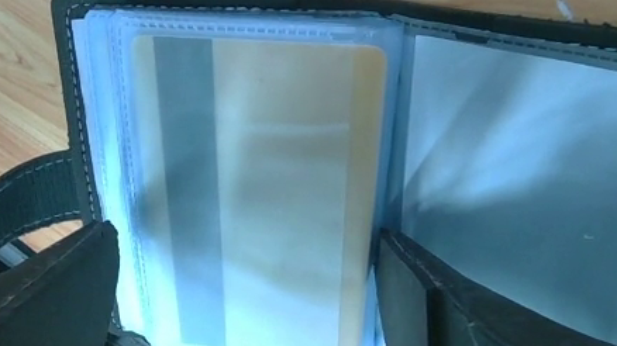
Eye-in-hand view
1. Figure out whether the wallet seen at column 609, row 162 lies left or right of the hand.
Right
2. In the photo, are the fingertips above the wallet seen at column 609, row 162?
No
